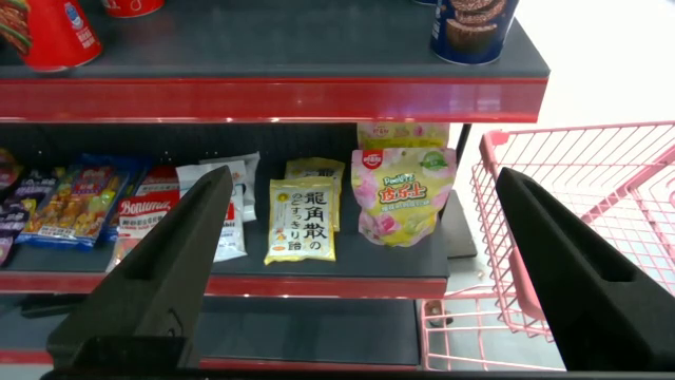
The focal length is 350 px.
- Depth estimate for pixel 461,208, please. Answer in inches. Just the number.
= 54.0
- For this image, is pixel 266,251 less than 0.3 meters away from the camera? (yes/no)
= no
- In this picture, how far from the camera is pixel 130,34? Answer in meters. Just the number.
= 0.362
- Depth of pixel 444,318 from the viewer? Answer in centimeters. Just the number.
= 108.2
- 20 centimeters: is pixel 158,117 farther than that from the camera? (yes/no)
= yes
